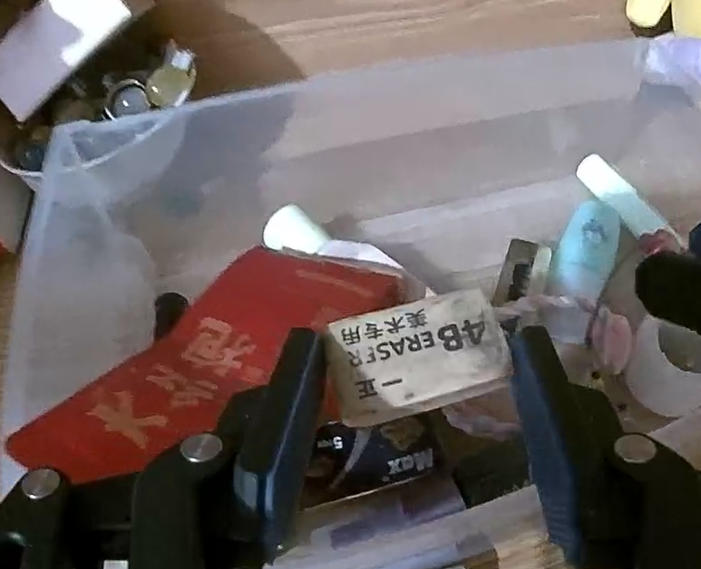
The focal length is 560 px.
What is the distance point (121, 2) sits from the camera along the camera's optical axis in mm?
194

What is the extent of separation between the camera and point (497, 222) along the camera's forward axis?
246 millimetres

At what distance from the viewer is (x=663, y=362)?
16.3 cm

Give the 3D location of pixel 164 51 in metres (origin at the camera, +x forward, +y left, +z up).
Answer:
(0.245, 0.094, 0.110)

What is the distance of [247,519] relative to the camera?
0.08 m

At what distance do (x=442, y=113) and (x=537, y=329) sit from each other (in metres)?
0.13

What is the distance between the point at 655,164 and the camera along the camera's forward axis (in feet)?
0.76

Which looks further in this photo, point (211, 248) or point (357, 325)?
point (211, 248)

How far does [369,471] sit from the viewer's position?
0.552ft

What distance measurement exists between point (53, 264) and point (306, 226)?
99 millimetres

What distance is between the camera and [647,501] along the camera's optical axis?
6.6cm

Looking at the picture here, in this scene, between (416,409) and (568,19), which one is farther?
(568,19)

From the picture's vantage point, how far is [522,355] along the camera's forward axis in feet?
0.36

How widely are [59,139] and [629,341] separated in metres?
0.21

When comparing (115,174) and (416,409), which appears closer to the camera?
(416,409)

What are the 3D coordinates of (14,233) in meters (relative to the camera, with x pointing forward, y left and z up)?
(0.241, 0.168, 0.019)

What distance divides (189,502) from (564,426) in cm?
5.9

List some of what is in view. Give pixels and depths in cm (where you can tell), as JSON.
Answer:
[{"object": "eraser", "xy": [415, 363], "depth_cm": 12.0}, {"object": "clear bin", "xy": [329, 123]}]
